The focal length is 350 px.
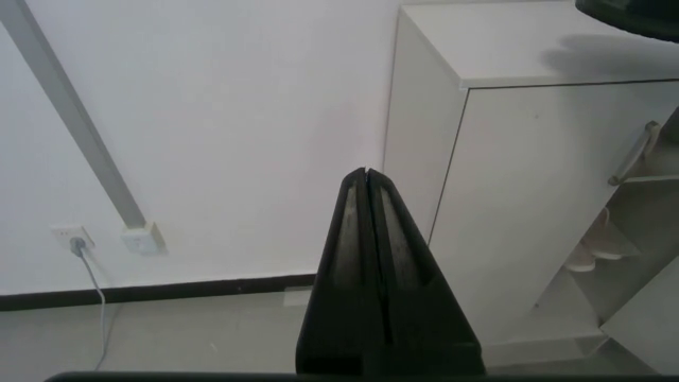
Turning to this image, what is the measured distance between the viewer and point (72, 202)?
836 millimetres

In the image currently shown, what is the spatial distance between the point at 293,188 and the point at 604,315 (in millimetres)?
864

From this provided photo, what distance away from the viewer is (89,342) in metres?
1.035

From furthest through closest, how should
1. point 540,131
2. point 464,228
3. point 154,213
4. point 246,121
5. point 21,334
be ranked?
1. point 21,334
2. point 154,213
3. point 246,121
4. point 464,228
5. point 540,131

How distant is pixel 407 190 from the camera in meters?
0.620

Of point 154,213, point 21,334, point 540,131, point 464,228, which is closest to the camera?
point 540,131

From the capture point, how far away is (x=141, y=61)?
62.7 cm

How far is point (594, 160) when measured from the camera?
462mm

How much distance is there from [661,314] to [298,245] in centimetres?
86.8

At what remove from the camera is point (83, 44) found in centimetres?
60.2

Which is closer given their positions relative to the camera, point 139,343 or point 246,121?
point 246,121

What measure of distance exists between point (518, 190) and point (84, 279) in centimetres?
118.8

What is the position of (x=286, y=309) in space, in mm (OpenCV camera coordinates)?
(-159, 359, 1097)

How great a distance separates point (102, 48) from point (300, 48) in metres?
0.350

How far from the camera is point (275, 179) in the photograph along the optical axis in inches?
32.78

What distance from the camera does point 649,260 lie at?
0.757m

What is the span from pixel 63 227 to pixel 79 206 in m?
0.101

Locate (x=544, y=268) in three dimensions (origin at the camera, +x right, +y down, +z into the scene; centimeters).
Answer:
(39.2, 13.7, 64.7)

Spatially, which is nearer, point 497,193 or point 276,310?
point 497,193

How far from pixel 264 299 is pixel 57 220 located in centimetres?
60.1

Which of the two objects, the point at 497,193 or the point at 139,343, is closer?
the point at 497,193

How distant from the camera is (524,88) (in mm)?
371

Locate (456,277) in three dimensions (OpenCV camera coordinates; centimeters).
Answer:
(21.6, 14.7, 62.3)
